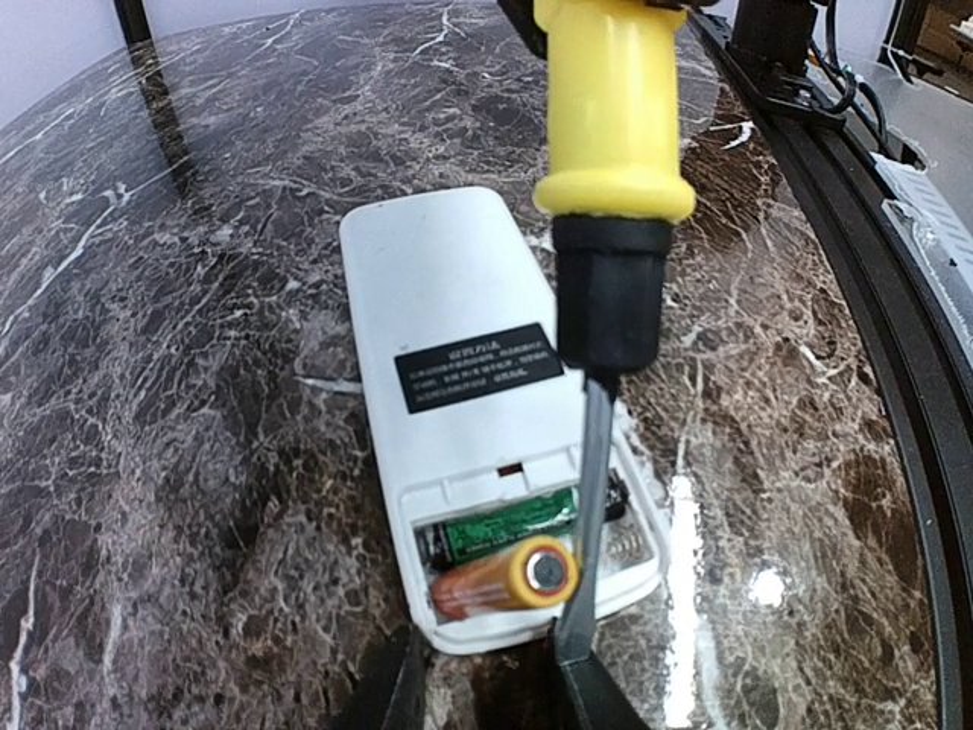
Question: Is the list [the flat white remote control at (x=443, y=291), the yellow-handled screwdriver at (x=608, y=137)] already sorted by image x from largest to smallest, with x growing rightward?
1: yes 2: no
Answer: 2

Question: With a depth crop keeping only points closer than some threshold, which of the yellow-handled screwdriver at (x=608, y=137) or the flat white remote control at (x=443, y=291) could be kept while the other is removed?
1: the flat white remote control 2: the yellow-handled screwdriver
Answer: 2

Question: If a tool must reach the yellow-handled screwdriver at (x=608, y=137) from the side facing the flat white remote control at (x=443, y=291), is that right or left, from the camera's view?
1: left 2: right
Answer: 1

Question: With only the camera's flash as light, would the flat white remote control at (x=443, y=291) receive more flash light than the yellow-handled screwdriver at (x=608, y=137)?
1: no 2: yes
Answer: 1

